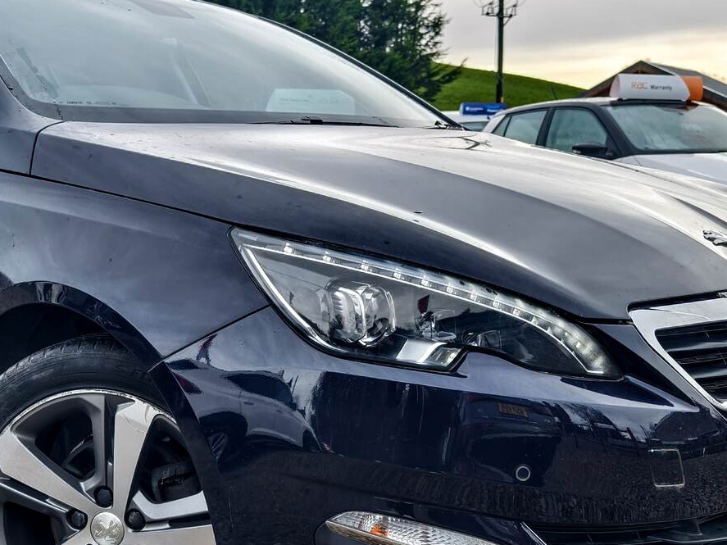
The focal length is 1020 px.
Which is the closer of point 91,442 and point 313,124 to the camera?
point 91,442

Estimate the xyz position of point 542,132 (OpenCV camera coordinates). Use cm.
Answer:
(149, -119, 905)

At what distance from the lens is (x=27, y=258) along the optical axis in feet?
6.60

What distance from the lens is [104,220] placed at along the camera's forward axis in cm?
195

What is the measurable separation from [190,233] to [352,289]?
33cm

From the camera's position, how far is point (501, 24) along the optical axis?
43120mm

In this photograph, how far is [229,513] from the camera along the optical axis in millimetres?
1752

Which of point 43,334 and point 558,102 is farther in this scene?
point 558,102

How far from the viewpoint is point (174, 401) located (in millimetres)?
1775

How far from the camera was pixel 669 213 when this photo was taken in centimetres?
222

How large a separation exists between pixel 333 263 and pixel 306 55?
5.66ft

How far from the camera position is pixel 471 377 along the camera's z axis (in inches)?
65.4

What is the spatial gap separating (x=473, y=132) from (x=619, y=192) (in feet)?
2.74

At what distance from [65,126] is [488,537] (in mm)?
1238

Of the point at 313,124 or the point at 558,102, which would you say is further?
the point at 558,102

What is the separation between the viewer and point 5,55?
2.40 metres

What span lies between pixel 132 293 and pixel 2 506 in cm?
60

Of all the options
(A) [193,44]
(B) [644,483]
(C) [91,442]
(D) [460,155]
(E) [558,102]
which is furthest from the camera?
(E) [558,102]

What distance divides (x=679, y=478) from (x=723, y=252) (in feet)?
1.81

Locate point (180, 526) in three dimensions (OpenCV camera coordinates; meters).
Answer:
(-0.34, 0.47, 1.85)

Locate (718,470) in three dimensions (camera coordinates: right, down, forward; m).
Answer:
(0.58, 0.33, 1.79)

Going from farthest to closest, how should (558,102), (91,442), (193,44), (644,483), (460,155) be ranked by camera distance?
(558,102) → (193,44) → (460,155) → (91,442) → (644,483)

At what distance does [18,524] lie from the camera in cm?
207
